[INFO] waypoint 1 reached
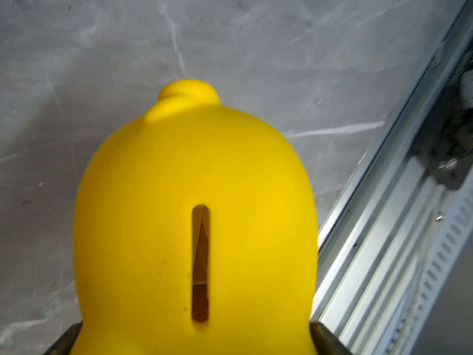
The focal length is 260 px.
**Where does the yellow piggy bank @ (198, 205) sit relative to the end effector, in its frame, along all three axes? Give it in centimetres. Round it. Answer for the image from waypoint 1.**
0 left, 6 up and 0 back

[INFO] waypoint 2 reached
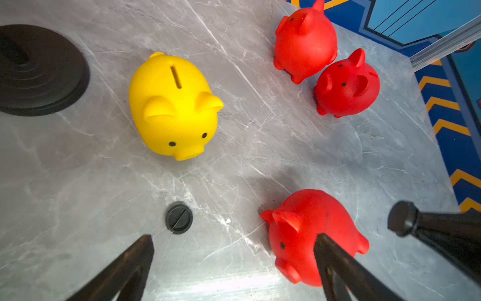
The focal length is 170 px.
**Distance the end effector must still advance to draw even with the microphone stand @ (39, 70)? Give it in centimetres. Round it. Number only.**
16

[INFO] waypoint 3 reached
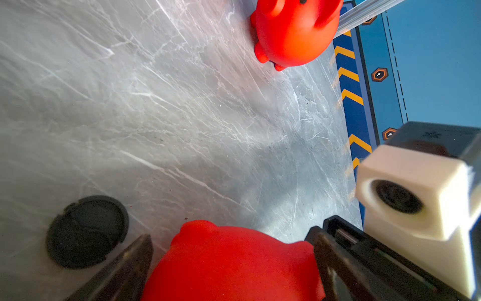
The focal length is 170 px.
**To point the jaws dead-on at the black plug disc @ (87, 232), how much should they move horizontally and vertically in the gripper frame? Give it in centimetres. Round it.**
9 left and 0 up

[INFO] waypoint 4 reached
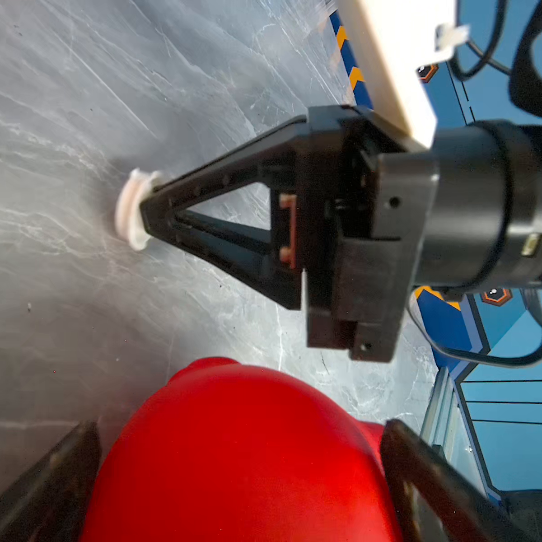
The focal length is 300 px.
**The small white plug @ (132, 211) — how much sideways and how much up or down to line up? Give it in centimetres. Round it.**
5 left and 4 up

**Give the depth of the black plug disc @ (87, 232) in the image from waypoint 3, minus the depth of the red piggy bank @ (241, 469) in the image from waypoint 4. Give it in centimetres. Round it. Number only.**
3

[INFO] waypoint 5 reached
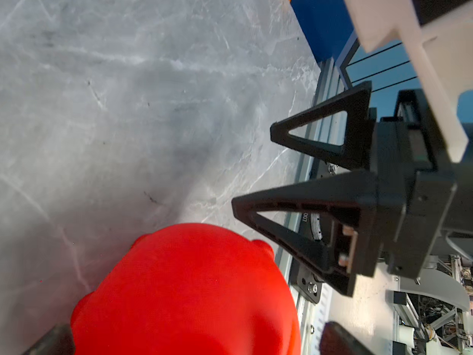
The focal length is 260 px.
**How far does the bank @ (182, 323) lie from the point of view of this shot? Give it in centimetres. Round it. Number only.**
9

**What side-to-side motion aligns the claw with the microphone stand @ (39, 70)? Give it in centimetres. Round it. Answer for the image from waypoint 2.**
24 left

